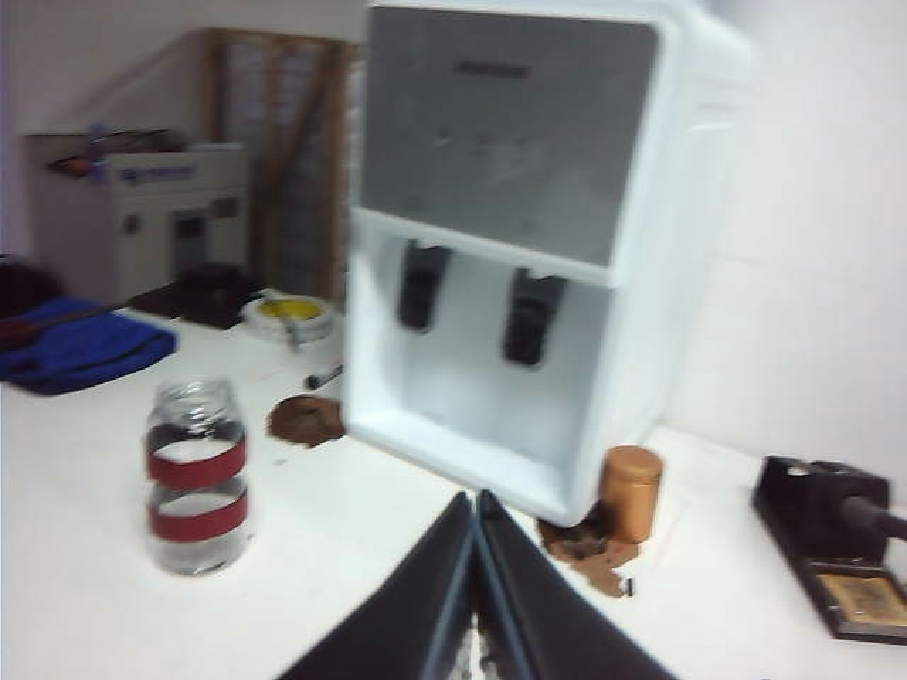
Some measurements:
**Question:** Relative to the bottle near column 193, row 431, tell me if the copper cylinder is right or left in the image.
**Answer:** right

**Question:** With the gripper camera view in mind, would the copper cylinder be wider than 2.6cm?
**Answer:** Yes.

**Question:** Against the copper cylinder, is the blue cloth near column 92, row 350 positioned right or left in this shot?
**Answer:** left

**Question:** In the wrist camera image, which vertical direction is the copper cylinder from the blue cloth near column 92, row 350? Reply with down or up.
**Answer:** down

